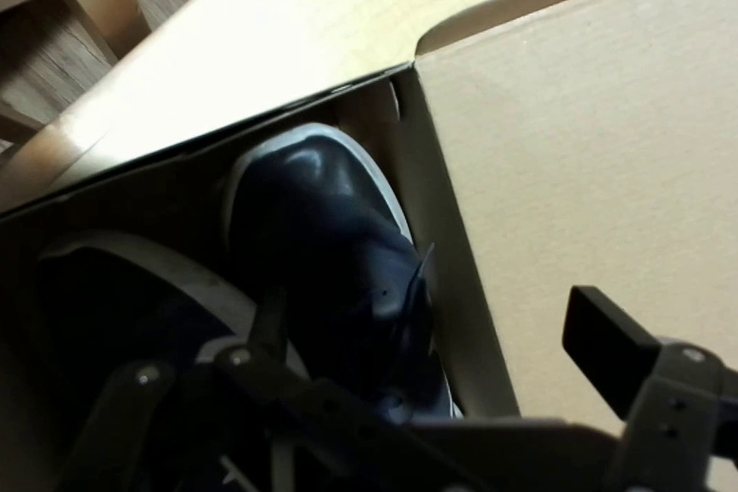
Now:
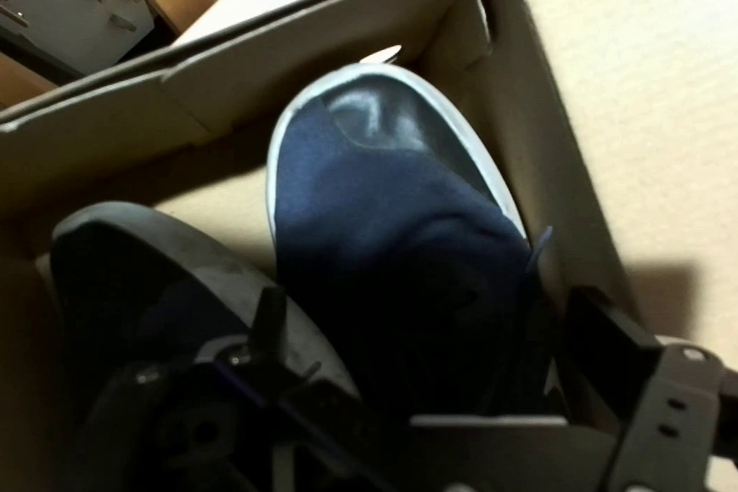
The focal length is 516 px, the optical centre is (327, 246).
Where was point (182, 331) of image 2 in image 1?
[171, 333]
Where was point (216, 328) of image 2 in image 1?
[200, 329]
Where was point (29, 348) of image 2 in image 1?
[10, 352]
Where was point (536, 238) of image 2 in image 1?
[422, 248]
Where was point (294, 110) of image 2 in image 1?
[254, 158]
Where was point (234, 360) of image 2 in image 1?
on the gripper
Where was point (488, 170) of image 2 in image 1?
[392, 203]
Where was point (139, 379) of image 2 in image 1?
on the gripper
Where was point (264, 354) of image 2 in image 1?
on the gripper
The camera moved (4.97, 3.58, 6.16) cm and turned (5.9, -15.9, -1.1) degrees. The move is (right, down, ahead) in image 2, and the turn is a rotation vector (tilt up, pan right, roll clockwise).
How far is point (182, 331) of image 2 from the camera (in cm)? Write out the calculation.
Same point in image 1: (171, 333)
Lens distortion: small
Corrected for the turn = (171, 333) rotated by (-5.9, 15.9, 1.1) degrees = (315, 382)
Shift in x = 315 − 182 = 133 px
Pixels from centre = 315 − 327 = -12 px
Depth = (focal length × move right − pixels from centre × move ahead) / shift = (516 × 4.97 − (-12) × 6.16) / 133 = (2564.52 − (-73.92)) / 133 = 2638.44 / 133 = 19.8 cm
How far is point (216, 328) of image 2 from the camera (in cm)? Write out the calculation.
Same point in image 1: (200, 329)
Lens distortion: small
Corrected for the turn = (200, 329) rotated by (-5.9, 15.9, 1.1) degrees = (343, 381)
Shift in x = 343 − 216 = 127 px
Pixels from centre = 343 − 327 = 16 px
Depth = (focal length × move right − pixels from centre × move ahead) / shift = (516 × 4.97 − 16 × 6.16) / 127 = (2564.52 − 98.56) / 127 = 2465.96 / 127 = 19.4 cm
